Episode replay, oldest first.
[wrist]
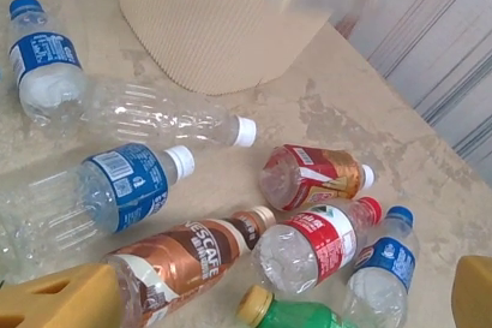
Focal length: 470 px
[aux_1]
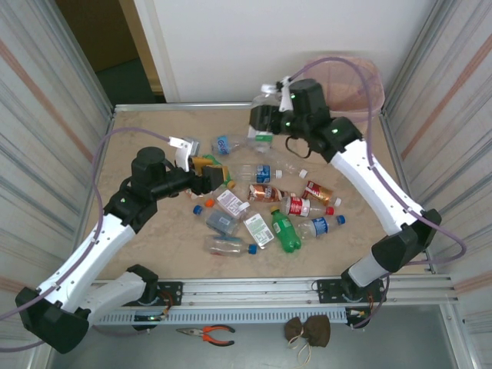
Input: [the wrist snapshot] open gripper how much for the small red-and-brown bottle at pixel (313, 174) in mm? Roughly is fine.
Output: about 54 mm
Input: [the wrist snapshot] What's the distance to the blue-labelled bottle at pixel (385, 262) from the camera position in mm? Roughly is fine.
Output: about 442 mm
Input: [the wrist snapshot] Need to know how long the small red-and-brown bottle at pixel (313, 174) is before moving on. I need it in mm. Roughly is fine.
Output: about 111 mm
